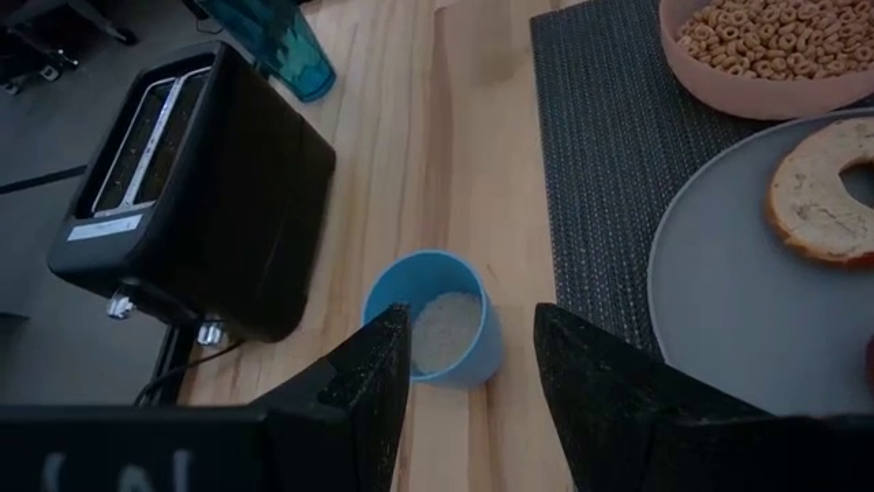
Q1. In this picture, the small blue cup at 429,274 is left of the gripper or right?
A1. left

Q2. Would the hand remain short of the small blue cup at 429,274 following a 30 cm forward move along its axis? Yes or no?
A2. no

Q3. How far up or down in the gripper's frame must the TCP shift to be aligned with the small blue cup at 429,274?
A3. down 6.0 cm

